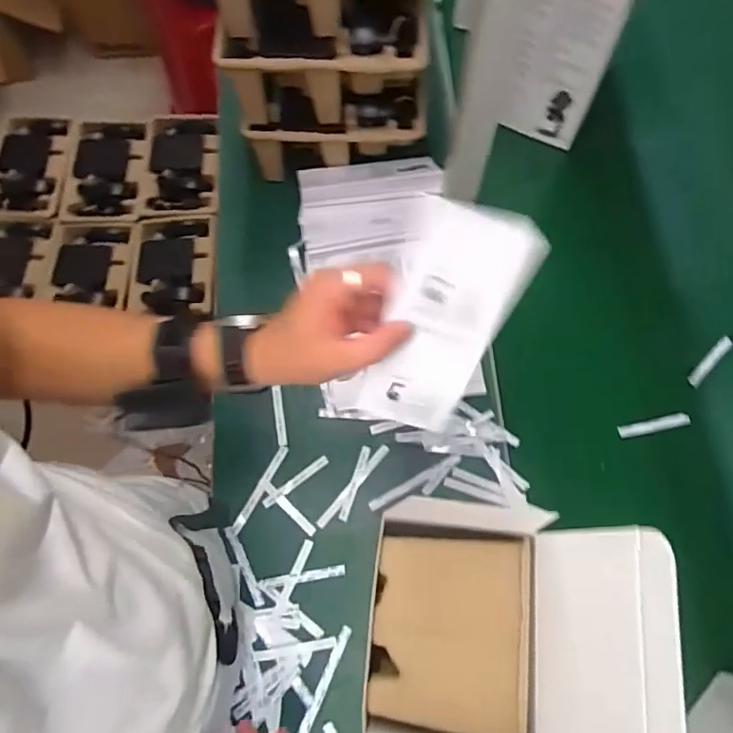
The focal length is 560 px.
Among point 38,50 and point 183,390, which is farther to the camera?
point 38,50

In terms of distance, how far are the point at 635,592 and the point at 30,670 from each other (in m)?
0.318

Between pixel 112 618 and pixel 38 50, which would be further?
pixel 38 50

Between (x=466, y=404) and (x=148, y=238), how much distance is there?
0.681 m

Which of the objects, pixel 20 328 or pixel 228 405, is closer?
pixel 20 328

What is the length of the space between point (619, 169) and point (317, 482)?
2.044 ft

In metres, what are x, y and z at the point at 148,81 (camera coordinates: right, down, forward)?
(-0.699, -0.916, 1.802)

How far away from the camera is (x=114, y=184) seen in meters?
1.053

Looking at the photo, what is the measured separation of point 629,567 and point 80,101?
2.143 metres

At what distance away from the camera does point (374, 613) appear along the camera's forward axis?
41.9 centimetres

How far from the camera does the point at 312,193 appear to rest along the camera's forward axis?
70.9 cm

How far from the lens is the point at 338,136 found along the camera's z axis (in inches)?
27.15

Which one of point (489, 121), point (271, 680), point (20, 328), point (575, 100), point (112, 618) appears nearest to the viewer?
point (112, 618)

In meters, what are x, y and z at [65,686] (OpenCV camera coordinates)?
(-0.165, 0.175, 0.307)

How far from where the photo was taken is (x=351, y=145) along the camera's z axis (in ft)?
2.466

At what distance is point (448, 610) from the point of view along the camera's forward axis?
0.414 metres

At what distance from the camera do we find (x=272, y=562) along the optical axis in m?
0.623

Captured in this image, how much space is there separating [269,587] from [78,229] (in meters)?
0.772

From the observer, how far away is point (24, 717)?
0.284 m

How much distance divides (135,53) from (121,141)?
0.911 meters

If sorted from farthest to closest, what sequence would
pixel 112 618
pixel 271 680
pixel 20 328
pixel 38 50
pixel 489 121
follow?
1. pixel 38 50
2. pixel 489 121
3. pixel 271 680
4. pixel 20 328
5. pixel 112 618

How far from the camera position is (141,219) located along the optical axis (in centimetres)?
102.6

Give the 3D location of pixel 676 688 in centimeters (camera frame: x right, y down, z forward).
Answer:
(15.2, 15.8, 27.6)
